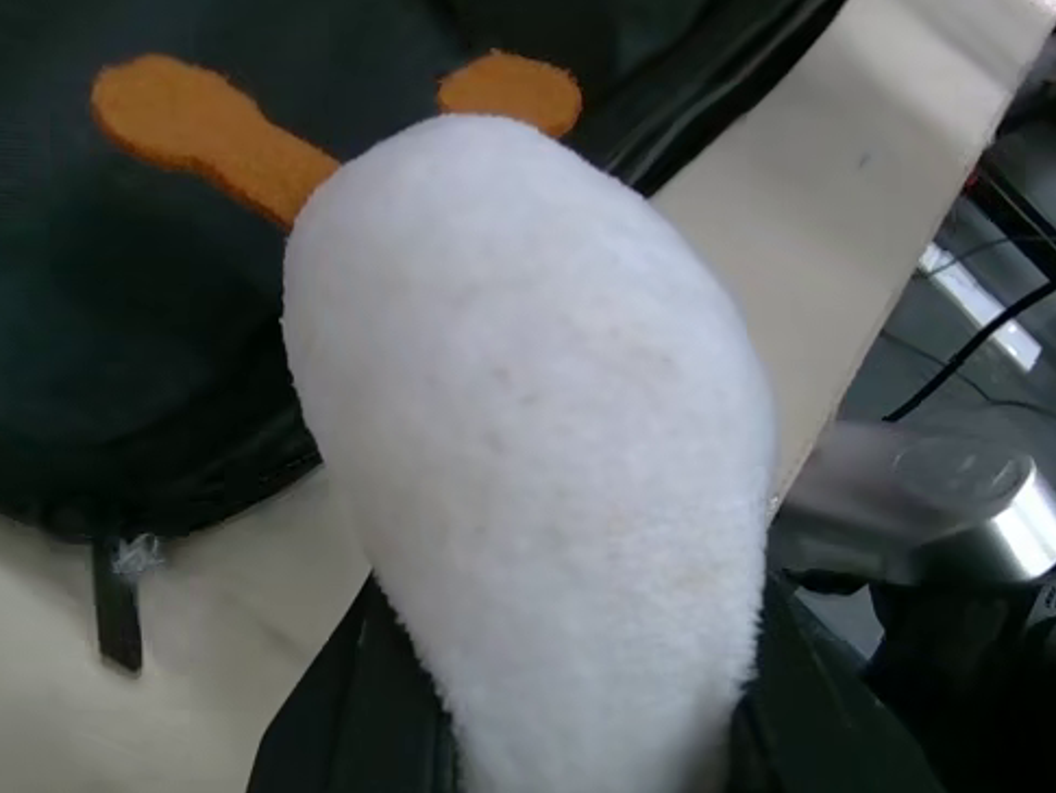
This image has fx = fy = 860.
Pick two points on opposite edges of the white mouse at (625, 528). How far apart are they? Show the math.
Actual span ≈ 3.1 cm
Edges: (391, 598), (768, 486)
Span in the image = √((768 − 391)² + (598 − 486)²) = 393 px
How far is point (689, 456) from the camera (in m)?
0.06
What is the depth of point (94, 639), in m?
0.14
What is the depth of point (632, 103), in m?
0.19
